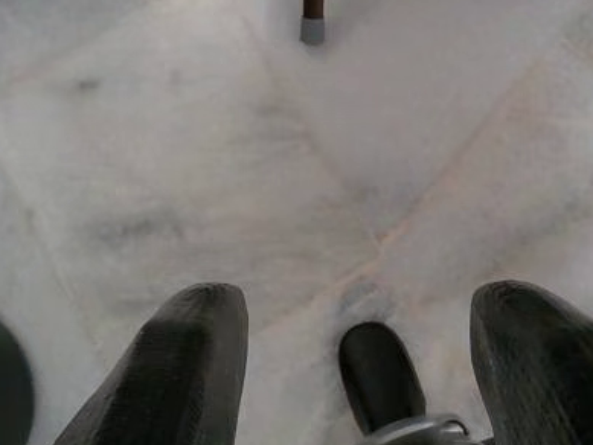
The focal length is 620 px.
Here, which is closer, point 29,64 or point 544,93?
point 544,93

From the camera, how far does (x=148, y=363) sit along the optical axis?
69 millimetres

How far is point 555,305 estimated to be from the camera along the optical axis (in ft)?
0.275

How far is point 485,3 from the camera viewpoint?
2.127ft

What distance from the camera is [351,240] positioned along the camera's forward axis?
0.639 meters

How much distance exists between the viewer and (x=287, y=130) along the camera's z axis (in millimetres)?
660

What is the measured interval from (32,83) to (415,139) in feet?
1.408

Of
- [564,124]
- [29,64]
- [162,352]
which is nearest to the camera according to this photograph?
[162,352]

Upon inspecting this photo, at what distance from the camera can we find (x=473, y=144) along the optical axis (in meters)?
0.634

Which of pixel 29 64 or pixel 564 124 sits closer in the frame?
pixel 564 124

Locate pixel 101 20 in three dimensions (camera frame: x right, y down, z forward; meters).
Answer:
(-0.215, -0.223, 0.709)

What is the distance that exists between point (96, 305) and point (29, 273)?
8.6cm

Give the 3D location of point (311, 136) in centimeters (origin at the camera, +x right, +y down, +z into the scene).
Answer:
(1.7, -8.9, 65.6)

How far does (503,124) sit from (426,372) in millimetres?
264

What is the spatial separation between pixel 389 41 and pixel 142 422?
639 mm

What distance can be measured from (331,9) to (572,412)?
65.0 cm

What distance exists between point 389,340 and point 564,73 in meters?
0.324

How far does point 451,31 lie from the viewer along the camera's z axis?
64.9cm

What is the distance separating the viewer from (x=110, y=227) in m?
0.679

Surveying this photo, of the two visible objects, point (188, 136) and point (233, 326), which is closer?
point (233, 326)

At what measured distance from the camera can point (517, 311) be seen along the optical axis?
0.085 m

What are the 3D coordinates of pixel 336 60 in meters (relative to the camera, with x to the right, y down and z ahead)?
(0.042, -0.169, 0.660)

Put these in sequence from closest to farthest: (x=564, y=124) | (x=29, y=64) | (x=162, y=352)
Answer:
(x=162, y=352) → (x=564, y=124) → (x=29, y=64)
